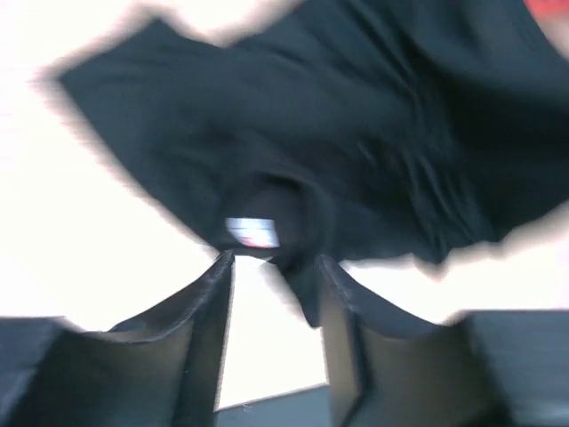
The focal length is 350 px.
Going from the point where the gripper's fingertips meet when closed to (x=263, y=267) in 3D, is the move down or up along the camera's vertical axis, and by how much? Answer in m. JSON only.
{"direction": "down", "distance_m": 0.045}

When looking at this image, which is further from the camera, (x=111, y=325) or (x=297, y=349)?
(x=297, y=349)

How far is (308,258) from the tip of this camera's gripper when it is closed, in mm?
274

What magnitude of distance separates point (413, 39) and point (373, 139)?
0.115 metres

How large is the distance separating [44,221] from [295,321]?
31.0 cm

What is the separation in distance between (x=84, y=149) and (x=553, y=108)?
49.9cm

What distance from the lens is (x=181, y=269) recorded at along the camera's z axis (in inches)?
16.03

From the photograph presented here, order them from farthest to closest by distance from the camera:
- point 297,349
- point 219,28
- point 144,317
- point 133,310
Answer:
1. point 297,349
2. point 133,310
3. point 219,28
4. point 144,317

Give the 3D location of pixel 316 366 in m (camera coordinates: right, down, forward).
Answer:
(0.042, 0.198, 0.457)

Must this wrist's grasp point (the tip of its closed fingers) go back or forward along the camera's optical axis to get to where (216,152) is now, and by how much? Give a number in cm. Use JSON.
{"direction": "forward", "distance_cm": 23.7}

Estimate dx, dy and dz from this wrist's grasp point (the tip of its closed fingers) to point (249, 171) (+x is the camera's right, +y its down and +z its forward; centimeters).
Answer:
(-3.6, -6.7, 23.7)

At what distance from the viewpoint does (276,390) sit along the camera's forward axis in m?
0.452

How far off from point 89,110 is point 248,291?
0.874 feet

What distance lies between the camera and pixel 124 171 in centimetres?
38.0

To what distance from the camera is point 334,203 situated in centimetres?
40.4

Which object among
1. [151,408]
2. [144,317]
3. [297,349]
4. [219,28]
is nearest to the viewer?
[151,408]

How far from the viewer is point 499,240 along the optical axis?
47.6cm

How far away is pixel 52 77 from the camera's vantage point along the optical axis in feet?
1.162

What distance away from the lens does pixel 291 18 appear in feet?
1.261

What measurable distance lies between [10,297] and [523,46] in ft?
2.000

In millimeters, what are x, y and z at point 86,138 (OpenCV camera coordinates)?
(-212, -82, 369)

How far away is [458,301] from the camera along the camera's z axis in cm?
48.0

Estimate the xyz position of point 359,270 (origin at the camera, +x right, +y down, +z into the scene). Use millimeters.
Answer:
(95, 71, 447)

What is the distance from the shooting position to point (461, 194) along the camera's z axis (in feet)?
1.427

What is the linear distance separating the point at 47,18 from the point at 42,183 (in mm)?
167

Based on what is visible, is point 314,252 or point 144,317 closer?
point 144,317

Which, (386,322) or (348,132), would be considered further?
(348,132)
